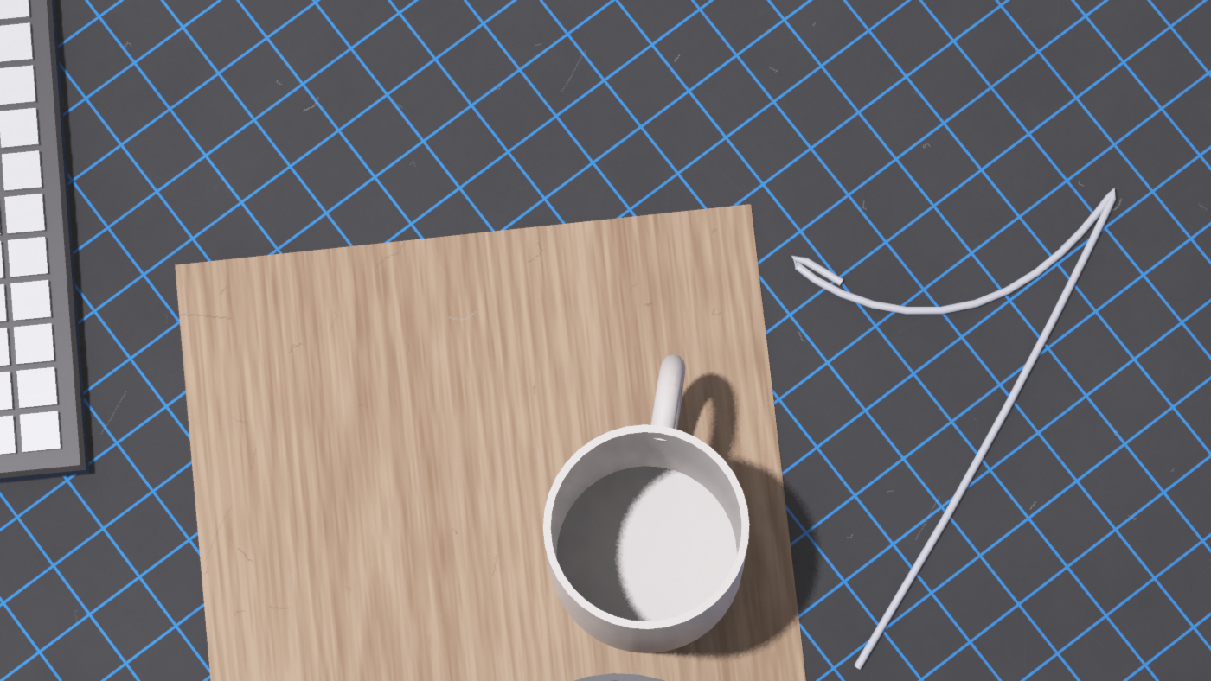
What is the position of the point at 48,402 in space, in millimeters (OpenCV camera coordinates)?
(-236, 26, 1596)

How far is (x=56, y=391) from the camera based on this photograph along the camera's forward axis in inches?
62.92

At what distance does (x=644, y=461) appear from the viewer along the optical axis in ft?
5.20

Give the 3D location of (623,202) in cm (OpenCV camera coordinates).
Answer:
(0.8, -6.0, 162.6)

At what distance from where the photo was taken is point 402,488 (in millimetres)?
1603

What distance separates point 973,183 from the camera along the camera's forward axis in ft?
5.33

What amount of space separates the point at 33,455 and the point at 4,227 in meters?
0.10

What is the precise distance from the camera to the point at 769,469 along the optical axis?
160.3 centimetres

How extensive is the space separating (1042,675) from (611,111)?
0.30 metres

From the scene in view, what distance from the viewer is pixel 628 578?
1.59m

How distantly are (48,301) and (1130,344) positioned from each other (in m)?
0.46

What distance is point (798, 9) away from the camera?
5.383 ft

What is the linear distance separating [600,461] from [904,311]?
15.5 cm

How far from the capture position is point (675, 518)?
1.59 meters
